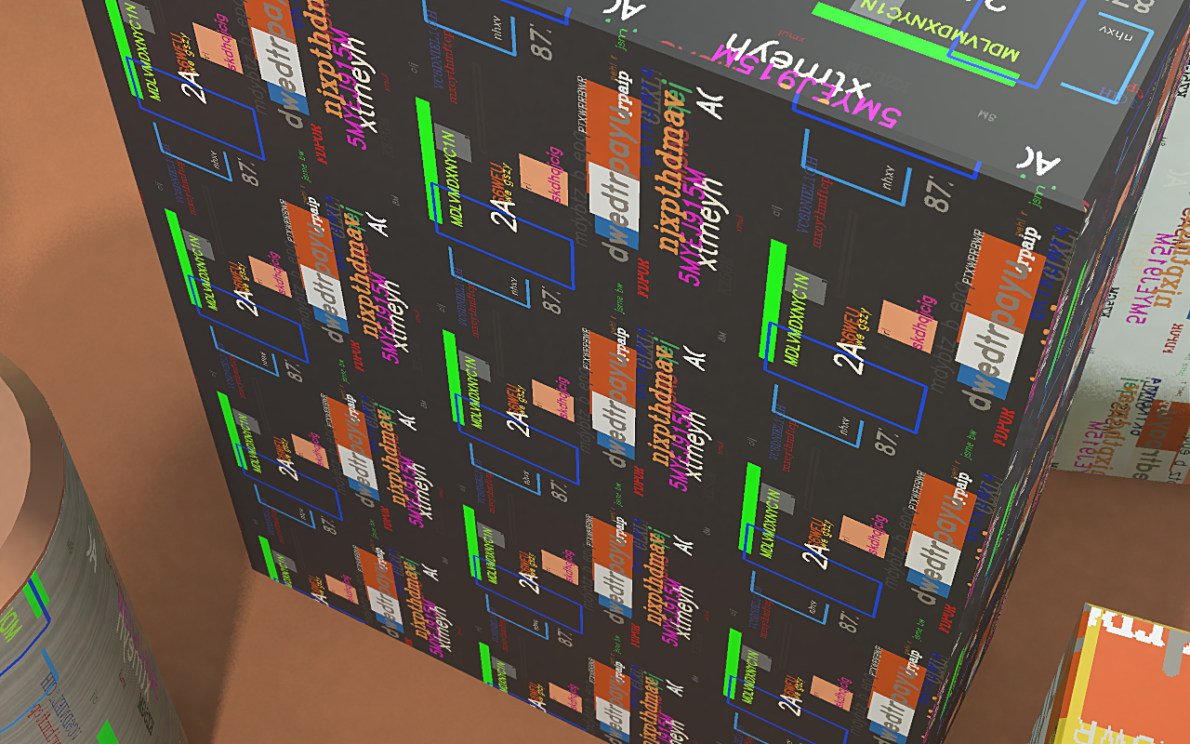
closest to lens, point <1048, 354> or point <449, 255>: Point <1048, 354>.
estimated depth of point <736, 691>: 35cm.
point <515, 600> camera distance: 37cm.
